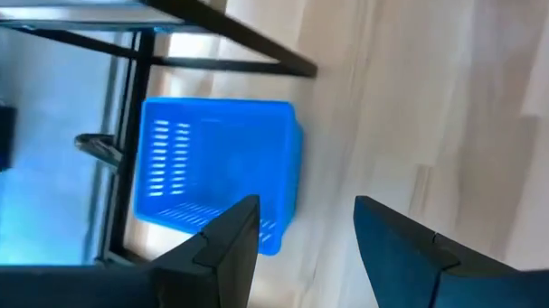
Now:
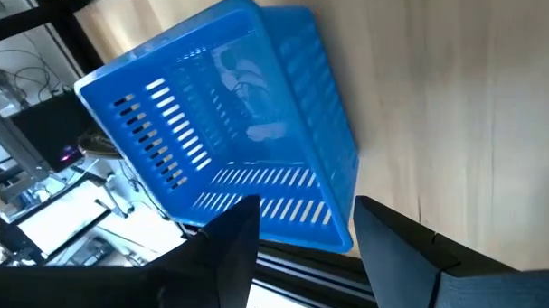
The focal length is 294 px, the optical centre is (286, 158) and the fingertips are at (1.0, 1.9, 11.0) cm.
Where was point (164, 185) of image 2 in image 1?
[146, 188]
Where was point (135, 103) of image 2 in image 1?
[168, 128]
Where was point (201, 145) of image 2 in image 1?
[184, 178]
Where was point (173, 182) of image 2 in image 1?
[153, 189]
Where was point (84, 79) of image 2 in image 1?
[151, 98]
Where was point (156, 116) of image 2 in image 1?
[172, 144]
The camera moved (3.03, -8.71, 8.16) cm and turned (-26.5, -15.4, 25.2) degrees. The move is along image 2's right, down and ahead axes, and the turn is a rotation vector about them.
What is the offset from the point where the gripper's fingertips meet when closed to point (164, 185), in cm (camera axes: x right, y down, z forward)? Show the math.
Same point in image 1: (146, 188)
Lens distortion: small
With the camera's turn undone = (146, 188) rotated by (26.5, 15.4, -25.2) degrees = (226, 93)
Shift in y = 93 − 185 = -92 px
Pixels from centre = 93 − 158 = -65 px
Depth = (focal length × move down − pixels from centre × move ahead) / shift = (294 × (-8.71) − (-65) × 8.16) / (-92) = (-2560.74 − (-530.4)) / (-92) = -2030.34 / (-92) = 22.1 cm
Right of the camera = (x − centre x) × depth / focal length = (164 − 286) × 22.1 / 294 = -9.2 cm
Down from the camera = (y − centre y) × depth / focal length = (185 − 158) × 22.1 / 294 = 2.0 cm
From the fingertips = (right, down, depth) − fingertips = (-9.2, 2.0, 22.1) − (1.0, 1.9, 11.0) = (-10.2, 0.1, 11.1) cm
Between the fingers? no
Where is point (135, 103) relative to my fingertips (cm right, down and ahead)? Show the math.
Same point in image 1: (168, 128)
Lens distortion: small
With the camera's turn undone = (168, 128) rotated by (26.5, 15.4, -25.2) degrees = (210, 28)
Shift in x = 210 − 135 = 75 px
Pixels from centre = 210 − 286 = -76 px
Depth = (focal length × move right − pixels from centre × move ahead) / shift = (294 × 3.03 − (-76) × 8.16) / 75 = (890.82 − (-620.16)) / 75 = 1510.98 / 75 = 20.1 cm
Right of the camera = (x − centre x) × depth / focal length = (135 − 286) × 20.1 / 294 = -10.3 cm
Down from the camera = (y − centre y) × depth / focal length = (103 − 158) × 20.1 / 294 = -3.8 cm
From the fingertips = (right, down, depth) − fingertips = (-10.3, -3.8, 20.1) − (1.0, 1.9, 11.0) = (-11.3, -5.7, 9.1) cm
Between the fingers? no
